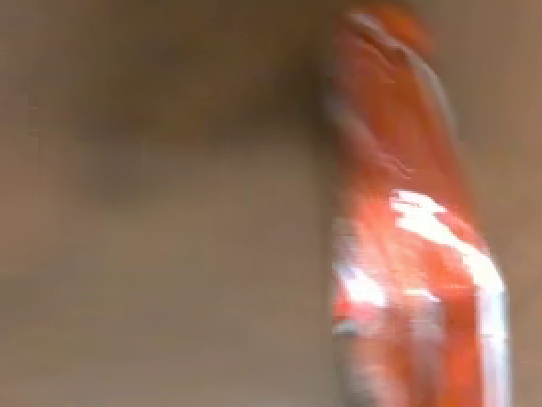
depth at the point at (294, 0) ... 232 millimeters
distance from camera to the point at (330, 153) ... 225 millimeters
the point at (135, 312) depth value ... 216 millimeters
range the point at (231, 259) to the point at (135, 312) ... 36 millimeters
depth reading for the point at (360, 404) ... 214 millimeters
the point at (356, 68) → the point at (330, 153) length ... 31 millimeters
distance camera to the point at (231, 259) ... 219 millimeters
